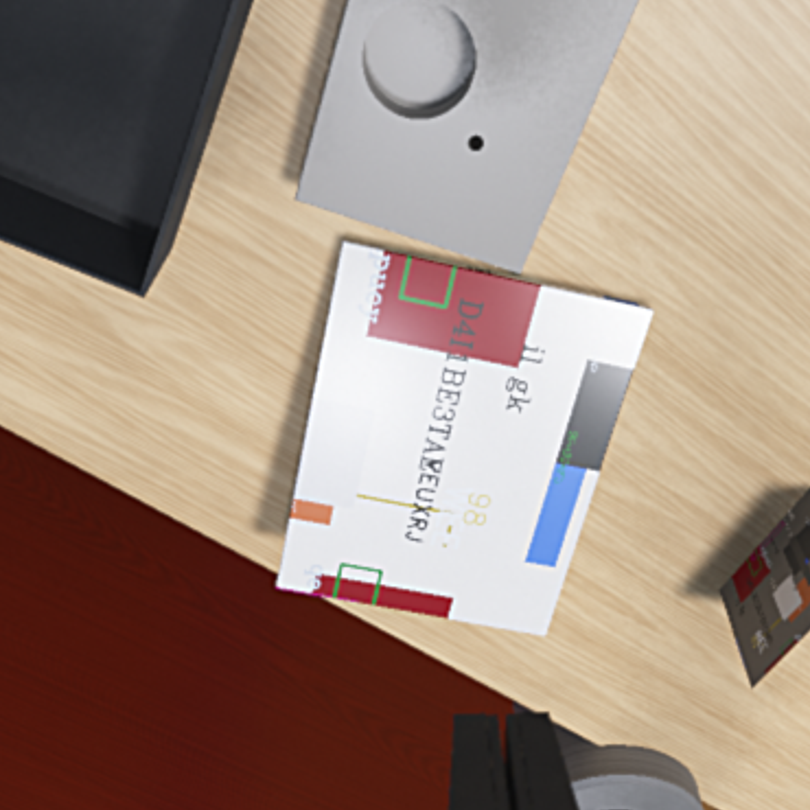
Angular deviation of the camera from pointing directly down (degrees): 33°
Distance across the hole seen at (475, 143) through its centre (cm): 0.5 centimeters
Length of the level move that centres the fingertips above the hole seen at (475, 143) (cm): 1.6 centimeters
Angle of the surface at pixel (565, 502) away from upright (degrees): 77°
